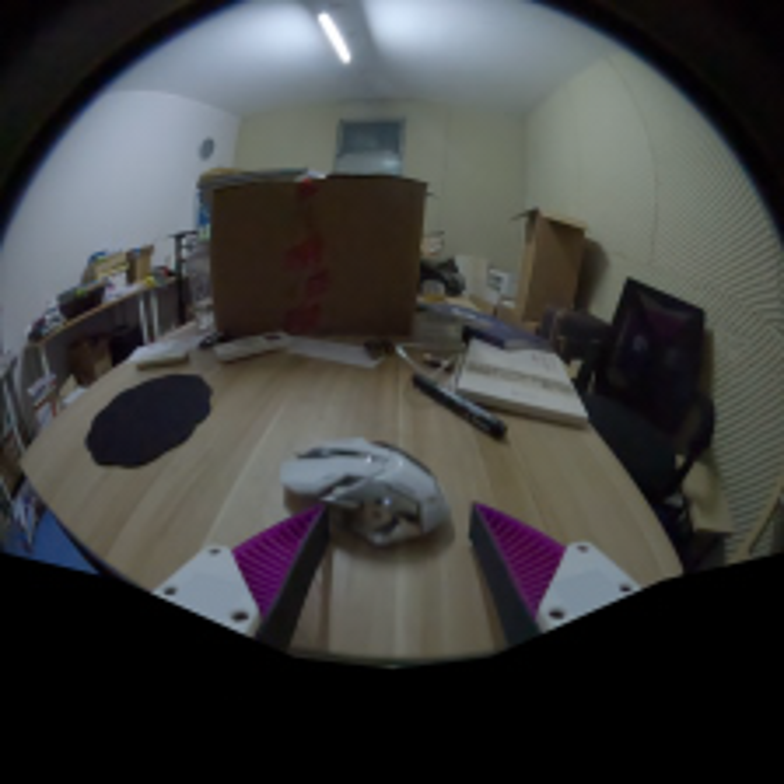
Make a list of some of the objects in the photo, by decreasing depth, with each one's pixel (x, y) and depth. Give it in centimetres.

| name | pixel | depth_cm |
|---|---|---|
| cardboard box | [554, 246] | 167.3 |
| cardboard box | [334, 253] | 50.9 |
| open notebook | [537, 383] | 39.4 |
| black marker pen | [463, 407] | 33.4 |
| white computer mouse | [386, 495] | 18.3 |

